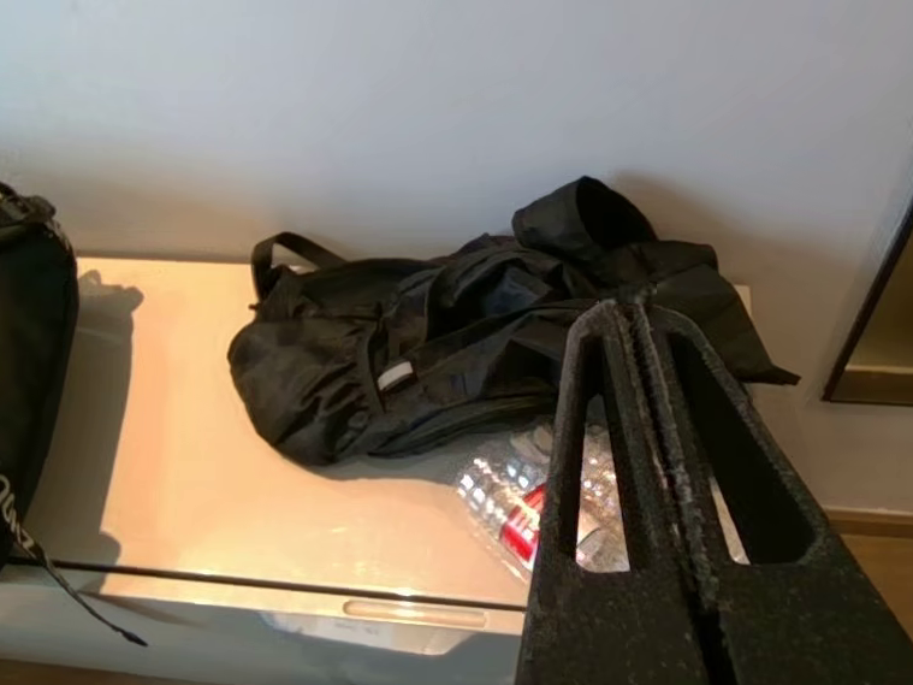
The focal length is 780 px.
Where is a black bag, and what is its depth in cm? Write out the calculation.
Pixel: (396, 355)
Edge pixels: (231, 365), (719, 274)
Size in the image = sqrt((719 - 231)**2 + (365 - 274)**2) = 496 px
Real size ~ 45.5 cm
Distance from the camera = focal length * real size / size in the image = 780 * 45.5 / 496 = 71.6 cm
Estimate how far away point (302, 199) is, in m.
0.788
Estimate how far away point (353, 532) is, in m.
0.696
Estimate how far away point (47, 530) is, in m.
0.717
